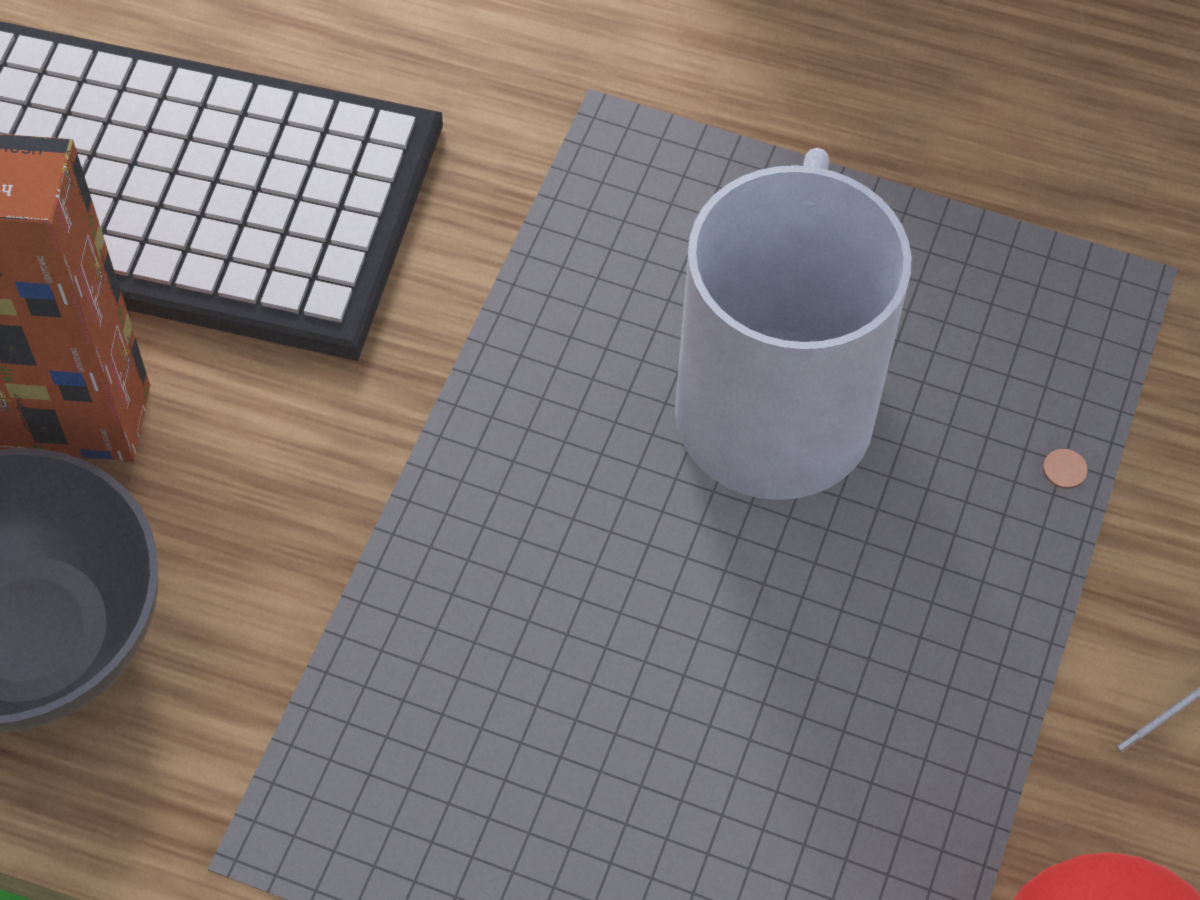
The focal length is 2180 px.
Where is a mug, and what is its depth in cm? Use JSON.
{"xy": [789, 287], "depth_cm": 90.2}
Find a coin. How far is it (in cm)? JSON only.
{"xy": [1065, 468], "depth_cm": 90.0}
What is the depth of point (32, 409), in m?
0.868
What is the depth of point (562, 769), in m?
0.833
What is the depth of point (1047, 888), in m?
0.748
